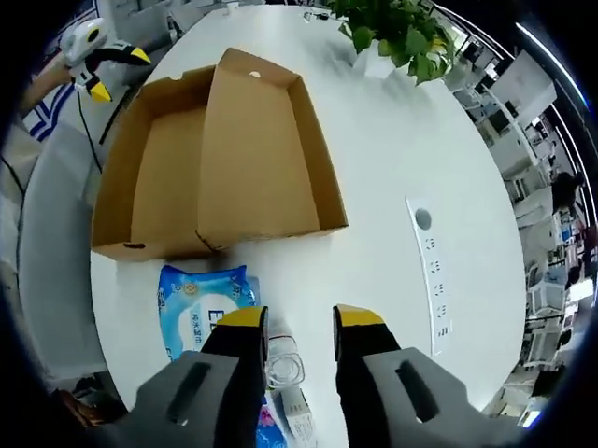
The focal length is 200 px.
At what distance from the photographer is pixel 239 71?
0.850ft

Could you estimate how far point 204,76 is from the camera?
0.787 feet

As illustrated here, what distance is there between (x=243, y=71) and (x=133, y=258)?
0.339 m

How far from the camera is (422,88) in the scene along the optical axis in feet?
1.590

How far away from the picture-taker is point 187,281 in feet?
0.590

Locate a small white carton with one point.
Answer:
(301, 415)

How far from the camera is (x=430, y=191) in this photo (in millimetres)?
321

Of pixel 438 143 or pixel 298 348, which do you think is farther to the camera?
pixel 438 143

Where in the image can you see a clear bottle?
(285, 364)

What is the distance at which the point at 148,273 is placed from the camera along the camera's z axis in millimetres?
209

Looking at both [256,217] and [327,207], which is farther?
[327,207]

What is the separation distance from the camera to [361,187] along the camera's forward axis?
0.974ft

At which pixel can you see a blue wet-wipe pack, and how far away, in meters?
(201, 308), 0.176 meters

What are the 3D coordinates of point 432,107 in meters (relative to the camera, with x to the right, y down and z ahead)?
(0.420, -0.359, 0.444)

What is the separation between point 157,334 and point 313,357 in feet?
0.711

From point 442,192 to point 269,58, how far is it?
0.541 metres

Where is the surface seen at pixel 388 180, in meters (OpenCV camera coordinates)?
(0.152, -0.069, 0.310)

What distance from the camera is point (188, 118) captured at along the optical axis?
0.958 feet

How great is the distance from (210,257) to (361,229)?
0.689ft

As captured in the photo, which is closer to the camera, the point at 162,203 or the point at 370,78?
the point at 162,203
